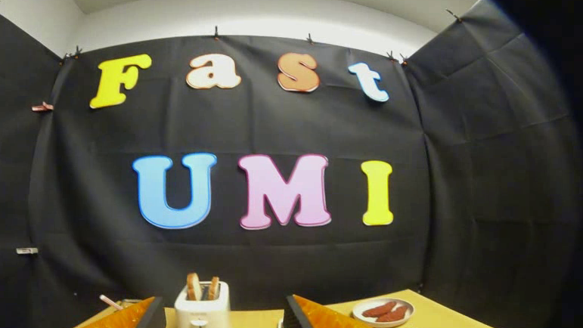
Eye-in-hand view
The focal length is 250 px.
Which of the spot at [153, 20] and the cream toaster located at [203, 325] is at the front, depth-wise?

The cream toaster located at [203, 325], I think.

If you stretched a string from the spot at [69, 246] straight to the cream toaster located at [203, 325], how long would it be in cm?

About 66.6 cm.

How far away does the spot at [368, 111] sit from the point where this was shot in cm?

Close to 111.4 cm.

Which has the larger depth value, the spot at [120, 212] or the spot at [324, 318]?

The spot at [120, 212], it's more distant.

How far from the camera would you say the spot at [113, 278] is in cm?

61.0 cm.

Work out how far the spot at [261, 236] is from the camera's viewpoint. Give it in cm.

Somewhere near 80.1 cm.

Estimate depth: the spot at [69, 246]. Give it in cm.

It's 57.6 cm away.

